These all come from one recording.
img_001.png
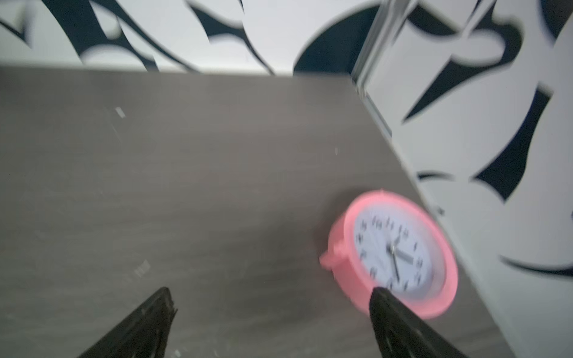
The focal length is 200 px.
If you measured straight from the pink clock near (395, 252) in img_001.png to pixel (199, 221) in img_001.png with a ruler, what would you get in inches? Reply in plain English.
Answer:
The distance separating the pink clock near (395, 252) in img_001.png and pixel (199, 221) in img_001.png is roughly 7.8 inches.
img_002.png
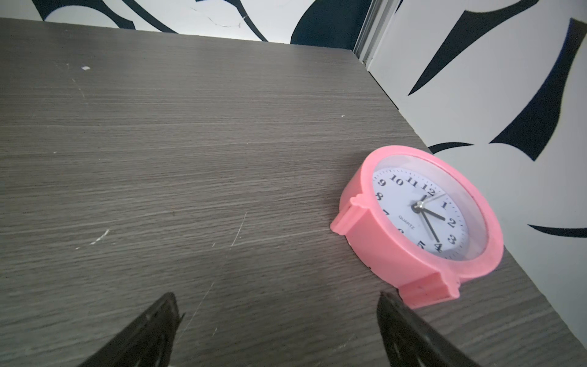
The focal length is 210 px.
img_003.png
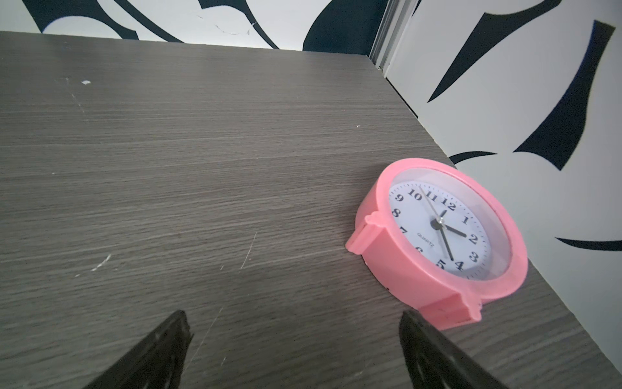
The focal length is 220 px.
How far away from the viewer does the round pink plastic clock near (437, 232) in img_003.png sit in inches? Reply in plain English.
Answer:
In camera coordinates, the round pink plastic clock near (437, 232) in img_003.png has a depth of 6.1 inches.
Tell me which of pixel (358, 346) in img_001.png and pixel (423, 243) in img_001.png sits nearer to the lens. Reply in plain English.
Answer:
Between pixel (358, 346) in img_001.png and pixel (423, 243) in img_001.png, the lens is nearest to pixel (358, 346) in img_001.png.
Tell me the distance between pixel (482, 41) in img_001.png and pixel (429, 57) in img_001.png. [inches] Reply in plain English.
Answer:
The actual distance between pixel (482, 41) in img_001.png and pixel (429, 57) in img_001.png is close to 2.9 inches.
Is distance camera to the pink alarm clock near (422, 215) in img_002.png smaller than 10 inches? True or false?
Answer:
True.
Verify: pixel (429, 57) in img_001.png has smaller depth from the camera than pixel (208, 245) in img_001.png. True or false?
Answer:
False.
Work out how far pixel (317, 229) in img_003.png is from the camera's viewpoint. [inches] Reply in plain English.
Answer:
Pixel (317, 229) in img_003.png appears at a camera distance of 7.0 inches.
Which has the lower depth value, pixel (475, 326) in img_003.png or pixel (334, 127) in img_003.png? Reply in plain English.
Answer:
From the camera's viewpoint, the closer of pixel (475, 326) in img_003.png and pixel (334, 127) in img_003.png is pixel (475, 326) in img_003.png.
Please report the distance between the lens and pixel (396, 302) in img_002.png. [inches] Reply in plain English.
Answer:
The distance from the camera to pixel (396, 302) in img_002.png is 3.0 inches.
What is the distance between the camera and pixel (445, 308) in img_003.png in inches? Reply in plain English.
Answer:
From where the picture was taken, pixel (445, 308) in img_003.png is about 5.1 inches away.
